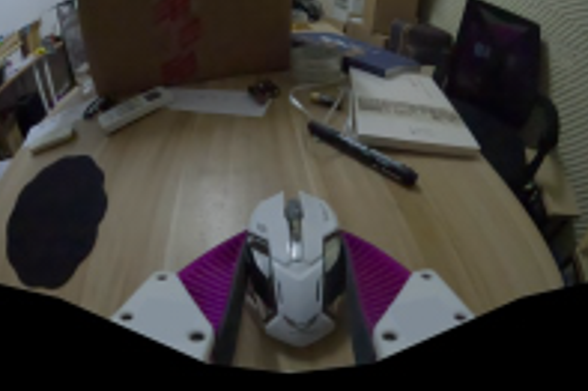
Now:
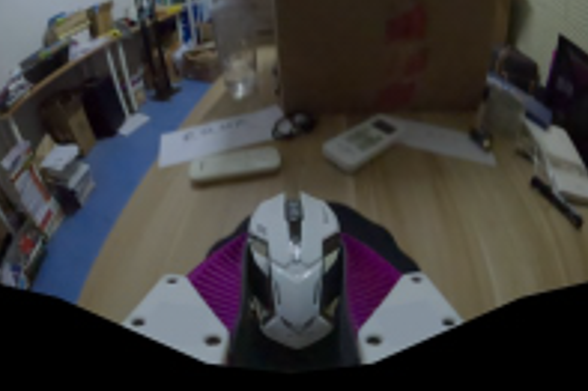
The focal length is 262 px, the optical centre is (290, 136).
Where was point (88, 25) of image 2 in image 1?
[19, 45]
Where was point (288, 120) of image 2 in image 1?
[96, 103]
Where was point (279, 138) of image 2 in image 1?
[85, 117]
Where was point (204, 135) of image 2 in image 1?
[51, 123]
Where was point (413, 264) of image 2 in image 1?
[104, 197]
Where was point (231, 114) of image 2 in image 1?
[74, 105]
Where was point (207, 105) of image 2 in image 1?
[63, 102]
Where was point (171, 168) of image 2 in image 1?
[27, 147]
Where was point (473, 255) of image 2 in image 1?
[162, 198]
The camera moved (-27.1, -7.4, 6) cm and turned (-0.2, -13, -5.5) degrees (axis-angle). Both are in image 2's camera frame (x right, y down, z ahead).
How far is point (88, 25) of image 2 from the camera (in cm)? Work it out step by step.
Same point in image 1: (19, 45)
Lens distortion: too large to triangulate
Depth by eye ≈ 155.0 cm
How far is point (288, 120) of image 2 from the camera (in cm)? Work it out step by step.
Same point in image 1: (96, 103)
Lens distortion: too large to triangulate
Depth by eye ≈ 42.0 cm
